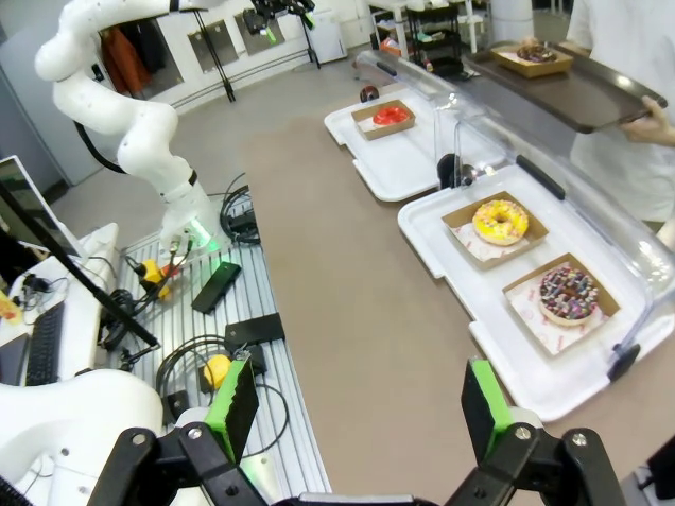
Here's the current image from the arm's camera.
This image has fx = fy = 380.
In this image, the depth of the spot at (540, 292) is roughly 50.2 cm.
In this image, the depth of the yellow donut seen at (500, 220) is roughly 62.4 cm.
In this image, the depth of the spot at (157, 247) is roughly 110.7 cm.
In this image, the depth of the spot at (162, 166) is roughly 86.3 cm.
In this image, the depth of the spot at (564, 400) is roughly 40.6 cm.
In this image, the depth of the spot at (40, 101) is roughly 301.9 cm.
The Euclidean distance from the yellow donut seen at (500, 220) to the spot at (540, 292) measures 16.7 cm.
